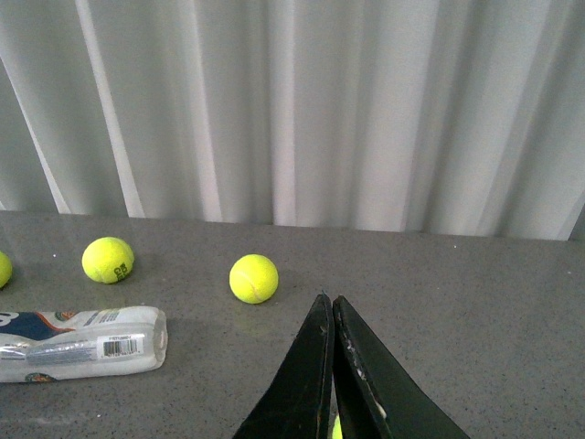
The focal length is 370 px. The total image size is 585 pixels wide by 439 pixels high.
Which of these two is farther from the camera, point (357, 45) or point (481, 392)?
point (357, 45)

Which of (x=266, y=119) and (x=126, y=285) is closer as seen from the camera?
(x=126, y=285)

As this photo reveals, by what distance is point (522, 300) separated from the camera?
20.89 inches

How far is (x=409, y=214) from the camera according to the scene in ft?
2.288

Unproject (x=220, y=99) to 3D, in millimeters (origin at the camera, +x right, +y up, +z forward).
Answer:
(-117, 203, 590)

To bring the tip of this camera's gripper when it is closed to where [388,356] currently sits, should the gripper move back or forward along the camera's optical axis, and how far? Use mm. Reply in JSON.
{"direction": "back", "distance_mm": 25}

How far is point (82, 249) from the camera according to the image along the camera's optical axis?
631 mm

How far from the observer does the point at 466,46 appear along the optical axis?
551 millimetres

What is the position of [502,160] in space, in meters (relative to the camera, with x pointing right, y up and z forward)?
(0.355, 0.108, 0.613)

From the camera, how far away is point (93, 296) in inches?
20.74

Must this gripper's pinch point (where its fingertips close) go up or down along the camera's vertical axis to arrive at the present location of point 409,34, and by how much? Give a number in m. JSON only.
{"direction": "up", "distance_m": 0.293}

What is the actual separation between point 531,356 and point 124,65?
2.333 ft

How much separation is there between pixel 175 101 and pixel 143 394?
1.527 ft

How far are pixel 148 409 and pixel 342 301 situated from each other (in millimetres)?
366

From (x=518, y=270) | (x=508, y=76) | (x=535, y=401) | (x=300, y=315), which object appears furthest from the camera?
(x=518, y=270)

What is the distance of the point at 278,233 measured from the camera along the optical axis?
0.688 meters

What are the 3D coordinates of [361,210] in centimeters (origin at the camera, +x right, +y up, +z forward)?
(13.1, 2.5, 69.7)

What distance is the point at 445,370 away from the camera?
42.2cm

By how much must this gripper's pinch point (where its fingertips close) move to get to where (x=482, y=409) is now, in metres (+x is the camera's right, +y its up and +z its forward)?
(0.192, -0.173, 0.281)

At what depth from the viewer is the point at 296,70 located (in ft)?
1.784

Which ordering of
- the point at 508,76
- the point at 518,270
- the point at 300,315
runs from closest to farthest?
the point at 300,315
the point at 508,76
the point at 518,270

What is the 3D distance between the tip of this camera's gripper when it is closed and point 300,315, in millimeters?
409

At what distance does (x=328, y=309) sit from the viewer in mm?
91

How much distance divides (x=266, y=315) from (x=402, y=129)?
0.364m

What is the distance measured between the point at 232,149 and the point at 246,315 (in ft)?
0.980

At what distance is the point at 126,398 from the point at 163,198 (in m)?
0.420
